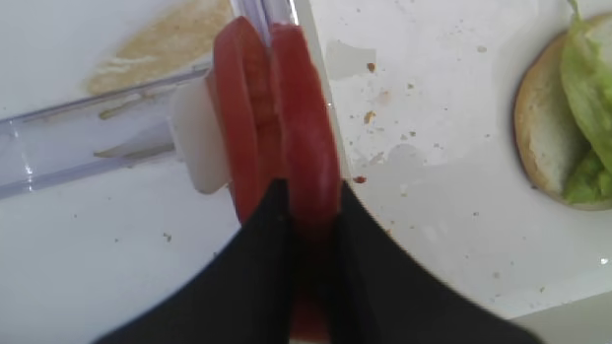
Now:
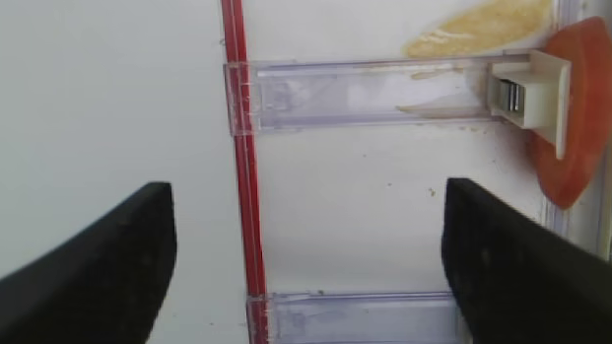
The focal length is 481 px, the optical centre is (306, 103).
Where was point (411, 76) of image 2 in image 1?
[99, 116]
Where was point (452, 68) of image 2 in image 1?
[142, 98]
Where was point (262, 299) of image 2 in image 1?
out of view
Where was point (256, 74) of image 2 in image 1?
out of view
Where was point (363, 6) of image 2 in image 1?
[13, 49]
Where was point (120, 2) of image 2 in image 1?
out of view
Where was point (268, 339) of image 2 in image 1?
out of view
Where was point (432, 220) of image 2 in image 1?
[180, 266]
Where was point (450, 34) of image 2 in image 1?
[128, 61]
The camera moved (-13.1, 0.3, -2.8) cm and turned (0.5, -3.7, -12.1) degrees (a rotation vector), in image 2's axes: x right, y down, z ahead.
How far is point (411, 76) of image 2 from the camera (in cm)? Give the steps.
Same point in image 1: (99, 116)
Lens distortion: small
Without the rotation = (99, 116) rotated by (-0.5, 3.7, 12.1) degrees = (136, 80)
Parallax in x = 136 - 411 = -275 px
Pixels from centre = 136 - 306 = -170 px
Depth = (focal length * move right - pixels from centre * move ahead) / parallax = (481 * (-13.1) - (-170) * (-2.8)) / (-275) = (-6301.1 - 476) / (-275) = -6777.1 / (-275) = 24.6 cm
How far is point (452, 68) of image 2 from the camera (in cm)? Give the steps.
Same point in image 1: (142, 98)
Lens distortion: small
Without the rotation = (142, 98) rotated by (-0.5, 3.7, 12.1) degrees = (180, 72)
Parallax in x = 180 - 452 = -272 px
Pixels from centre = 180 - 306 = -126 px
Depth = (focal length * move right - pixels from centre * move ahead) / parallax = (481 * (-13.1) - (-126) * (-2.8)) / (-272) = (-6301.1 - 352.8) / (-272) = -6653.9 / (-272) = 24.5 cm
